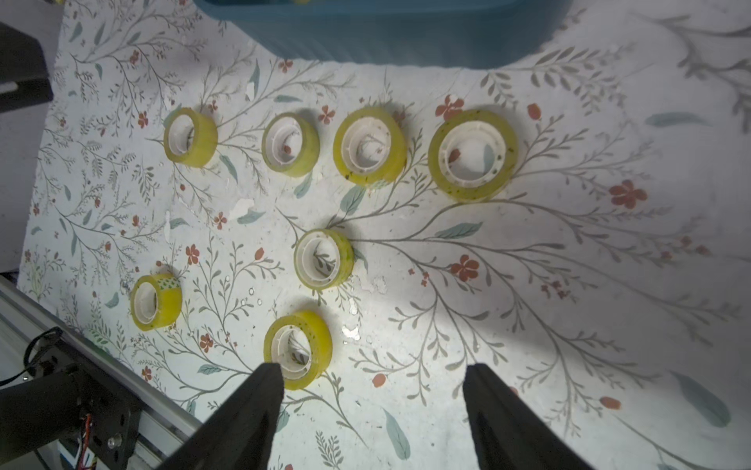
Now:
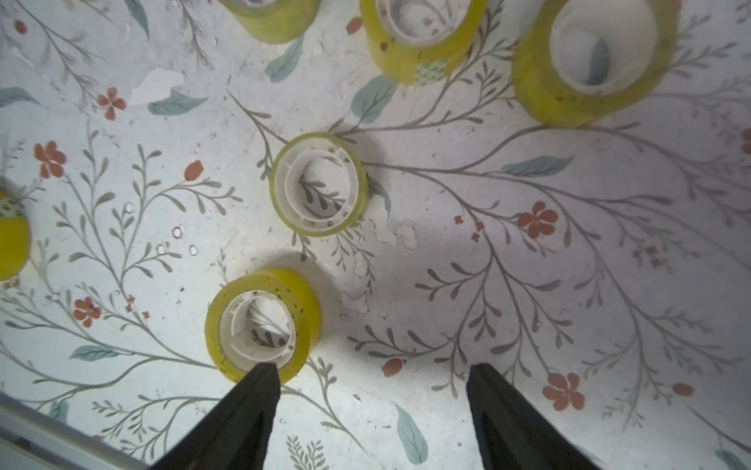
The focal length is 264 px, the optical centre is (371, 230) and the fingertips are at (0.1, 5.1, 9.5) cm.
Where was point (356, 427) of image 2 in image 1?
[359, 426]
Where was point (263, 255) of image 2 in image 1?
[297, 302]
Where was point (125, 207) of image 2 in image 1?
[225, 278]
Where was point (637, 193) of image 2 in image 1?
[535, 242]
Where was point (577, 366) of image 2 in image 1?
[514, 380]
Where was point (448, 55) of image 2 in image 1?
[382, 176]
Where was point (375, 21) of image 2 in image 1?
[341, 164]
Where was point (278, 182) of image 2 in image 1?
[298, 258]
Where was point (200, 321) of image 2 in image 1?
[262, 347]
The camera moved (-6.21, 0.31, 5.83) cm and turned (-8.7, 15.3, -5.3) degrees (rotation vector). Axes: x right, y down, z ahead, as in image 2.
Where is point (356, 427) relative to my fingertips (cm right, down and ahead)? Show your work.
In image 1: (359, 426)
Lens distortion: small
Without the rotation = (359, 426) rotated by (8.7, -15.3, 5.3) degrees = (274, 373)
Shift in x = 274 - 356 = -82 px
Pixels from centre = 274 - 371 = -97 px
Depth = (focal length * move right - pixels from centre * move ahead) / shift = (264 * (-6.21) - (-97) * 5.83) / (-82) = (-1639.44 - (-565.51)) / (-82) = -1073.93 / (-82) = 13.1 cm
Right of the camera ~ -0.7 cm
Down from the camera ~ 9.1 cm
From the fingertips = (right, down, depth) - fingertips = (-0.7, 9.1, 13.1) - (0.1, 5.1, 9.5) = (-0.8, 4.0, 3.6) cm
Between the fingers? no
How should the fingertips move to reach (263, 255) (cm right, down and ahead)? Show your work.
In image 1: (297, 302)
Lens distortion: small
Without the rotation = (297, 302) rotated by (8.7, -15.3, 5.3) degrees = (211, 255)
Shift in x = 211 - 263 = -52 px
Pixels from centre = 211 - 371 = -160 px
Depth = (focal length * move right - pixels from centre * move ahead) / shift = (264 * (-6.21) - (-160) * 5.83) / (-52) = (-1639.44 - (-932.8)) / (-52) = -706.64 / (-52) = 13.6 cm
Right of the camera = (x - centre x) * depth / focal length = (263 - 371) * 13.6 / 264 = -5.6 cm
Down from the camera = (y - centre y) * depth / focal length = (255 - 230) * 13.6 / 264 = 1.3 cm
From the fingertips = (right, down, depth) - fingertips = (-5.6, 1.3, 13.6) - (0.1, 5.1, 9.5) = (-5.7, -3.8, 4.1) cm
Between the fingers? no
